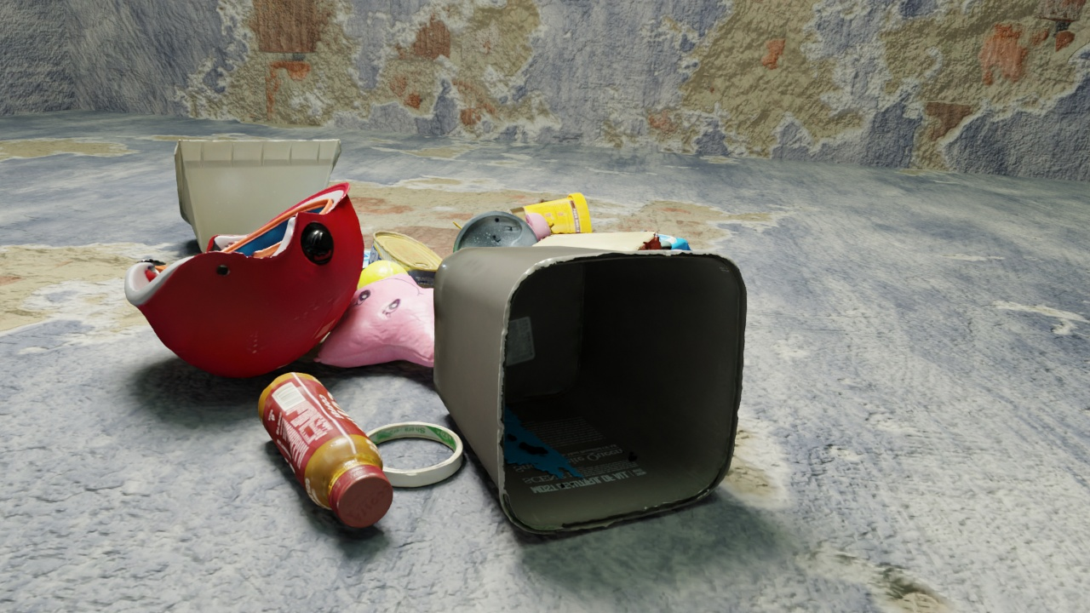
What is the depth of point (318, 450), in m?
0.560
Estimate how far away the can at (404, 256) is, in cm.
105.7
